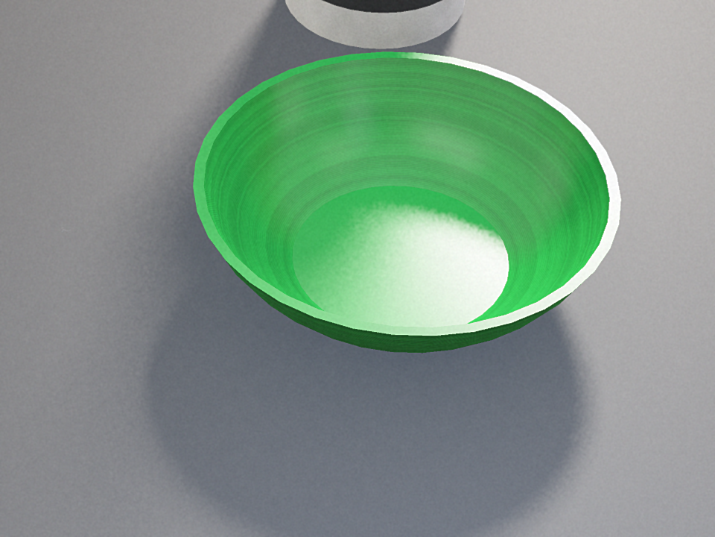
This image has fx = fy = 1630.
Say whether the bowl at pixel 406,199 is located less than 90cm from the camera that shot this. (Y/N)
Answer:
Y.
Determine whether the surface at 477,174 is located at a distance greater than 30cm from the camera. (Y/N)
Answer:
Y.
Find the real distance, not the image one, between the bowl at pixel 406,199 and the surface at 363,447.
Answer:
9.6cm.
